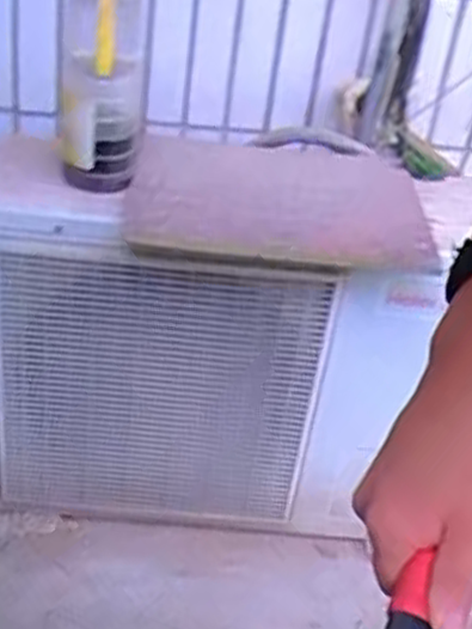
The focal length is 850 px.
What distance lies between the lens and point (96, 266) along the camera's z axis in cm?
112.2

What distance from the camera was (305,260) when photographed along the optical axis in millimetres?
1109

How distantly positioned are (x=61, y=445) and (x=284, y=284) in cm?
42.5

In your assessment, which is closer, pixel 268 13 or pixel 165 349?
pixel 165 349

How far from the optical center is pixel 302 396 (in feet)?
4.045

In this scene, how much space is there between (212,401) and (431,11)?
685mm

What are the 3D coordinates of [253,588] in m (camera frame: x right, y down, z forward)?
(0.028, 0.420, 1.288)

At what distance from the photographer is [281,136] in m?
1.412

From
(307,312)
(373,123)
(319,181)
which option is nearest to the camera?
(307,312)

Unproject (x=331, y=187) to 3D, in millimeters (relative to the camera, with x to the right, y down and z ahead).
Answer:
(137, -183, 1254)

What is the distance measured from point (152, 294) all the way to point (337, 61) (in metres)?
0.539

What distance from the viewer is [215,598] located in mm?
1257

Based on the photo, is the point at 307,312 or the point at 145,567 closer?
the point at 307,312

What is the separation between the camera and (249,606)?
1.259 meters

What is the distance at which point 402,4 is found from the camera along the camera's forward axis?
52.98 inches

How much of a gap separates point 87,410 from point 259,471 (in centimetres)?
28.2

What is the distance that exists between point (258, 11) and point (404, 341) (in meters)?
0.560

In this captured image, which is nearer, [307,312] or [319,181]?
[307,312]

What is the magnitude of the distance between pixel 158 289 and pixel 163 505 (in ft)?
1.336

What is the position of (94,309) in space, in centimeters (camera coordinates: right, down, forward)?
(-18.9, -0.7, 113.5)

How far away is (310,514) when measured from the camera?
53.72 inches

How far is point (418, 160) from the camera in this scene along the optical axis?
1330 millimetres

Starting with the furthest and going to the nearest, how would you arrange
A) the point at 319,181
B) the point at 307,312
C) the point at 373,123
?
the point at 373,123 > the point at 319,181 > the point at 307,312
